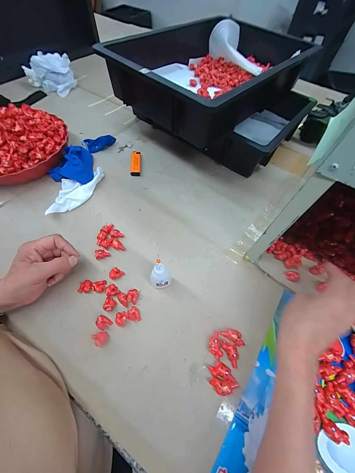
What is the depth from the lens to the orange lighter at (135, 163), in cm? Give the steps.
Edge pixels: (136, 151), (135, 176)
Physical size parallel to the image plane ≈ 6.4 cm
Apparent size = √((136 - 135)² + (176 - 151)²) = 25 px
Focal length ≈ 200 px
Distance = focal length × physical size / apparent size = 200 × 6.4 / 25 = 51.2 cm
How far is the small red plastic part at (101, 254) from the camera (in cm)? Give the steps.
Edge pixels: (94, 254), (110, 254)
Physical size parallel to the image plane ≈ 2.9 cm
Apparent size = 110 - 94 = 16 px
Distance = focal length × physical size / apparent size = 200 × 2.9 / 16 = 36.2 cm
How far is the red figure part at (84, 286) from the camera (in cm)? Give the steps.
Edge pixels: (77, 289), (91, 289)
Physical size parallel to the image plane ≈ 2.4 cm
Apparent size = 91 - 77 = 14 px
Distance = focal length × physical size / apparent size = 200 × 2.4 / 14 = 34.3 cm
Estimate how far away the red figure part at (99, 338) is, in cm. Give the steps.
Edge pixels: (94, 342), (108, 334)
Physical size parallel to the image plane ≈ 2.5 cm
Apparent size = √((108 - 94)² + (342 - 334)²) = 16 px
Distance = focal length × physical size / apparent size = 200 × 2.5 / 16 = 31.2 cm
